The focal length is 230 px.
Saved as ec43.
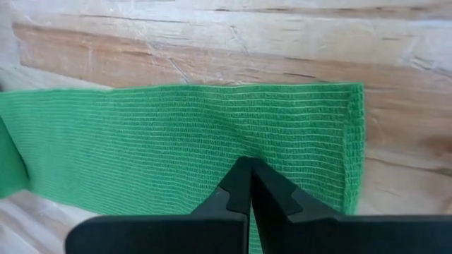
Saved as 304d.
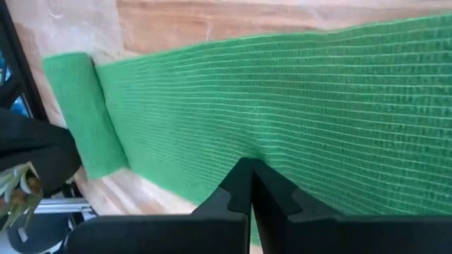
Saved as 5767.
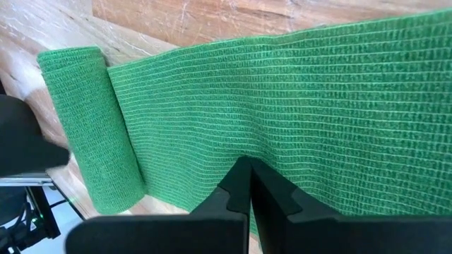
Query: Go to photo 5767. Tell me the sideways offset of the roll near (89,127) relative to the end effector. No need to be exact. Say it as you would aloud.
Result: Nine centimetres to the left.
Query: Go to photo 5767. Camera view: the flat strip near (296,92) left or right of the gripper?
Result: Right.
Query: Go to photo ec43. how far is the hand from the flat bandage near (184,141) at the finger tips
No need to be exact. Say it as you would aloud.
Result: Four centimetres.
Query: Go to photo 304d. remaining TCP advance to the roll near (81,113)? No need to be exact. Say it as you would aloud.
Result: Nine centimetres.
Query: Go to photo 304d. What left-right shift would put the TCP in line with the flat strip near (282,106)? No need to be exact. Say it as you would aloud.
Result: One centimetre to the right.
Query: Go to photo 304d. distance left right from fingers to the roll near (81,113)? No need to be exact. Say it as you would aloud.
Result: Fourteen centimetres to the left.
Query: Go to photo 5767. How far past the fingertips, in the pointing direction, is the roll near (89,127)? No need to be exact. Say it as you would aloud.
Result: Three centimetres.
